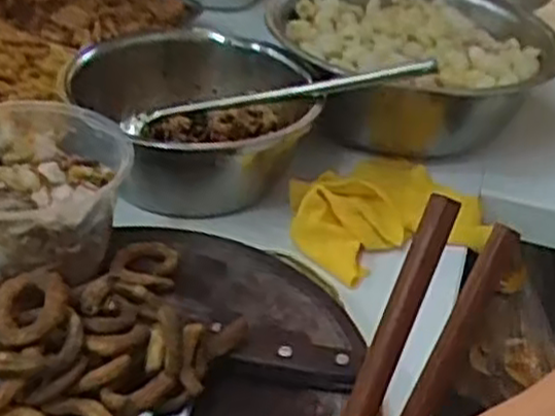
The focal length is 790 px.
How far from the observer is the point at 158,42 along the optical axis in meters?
0.91

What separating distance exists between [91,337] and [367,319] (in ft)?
0.83

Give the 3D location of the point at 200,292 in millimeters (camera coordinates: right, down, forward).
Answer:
(-66, 73, 679)

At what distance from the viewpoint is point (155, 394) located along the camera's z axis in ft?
1.76

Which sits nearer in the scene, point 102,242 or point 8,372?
point 8,372

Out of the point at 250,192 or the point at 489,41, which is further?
the point at 489,41

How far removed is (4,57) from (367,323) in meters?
0.58

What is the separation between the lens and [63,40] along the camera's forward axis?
101.6 cm

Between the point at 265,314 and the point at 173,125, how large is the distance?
0.31 metres

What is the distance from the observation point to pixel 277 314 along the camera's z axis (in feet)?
2.17

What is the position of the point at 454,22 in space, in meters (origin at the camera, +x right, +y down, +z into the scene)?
(0.229, -0.240, 1.017)

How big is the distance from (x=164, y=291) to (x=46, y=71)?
0.41 m

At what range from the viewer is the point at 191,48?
932 mm

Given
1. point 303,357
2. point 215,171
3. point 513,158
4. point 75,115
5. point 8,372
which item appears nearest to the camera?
point 8,372

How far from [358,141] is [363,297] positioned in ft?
0.84

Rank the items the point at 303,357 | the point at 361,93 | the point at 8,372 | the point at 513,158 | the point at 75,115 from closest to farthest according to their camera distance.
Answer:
the point at 8,372, the point at 303,357, the point at 75,115, the point at 361,93, the point at 513,158

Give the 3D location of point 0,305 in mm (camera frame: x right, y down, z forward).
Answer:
(-184, 65, 530)

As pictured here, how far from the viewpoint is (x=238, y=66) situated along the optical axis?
3.140ft

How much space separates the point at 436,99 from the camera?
0.85 metres

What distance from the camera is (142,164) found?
0.76m

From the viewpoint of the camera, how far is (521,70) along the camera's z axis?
93.0cm

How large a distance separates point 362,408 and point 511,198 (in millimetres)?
724
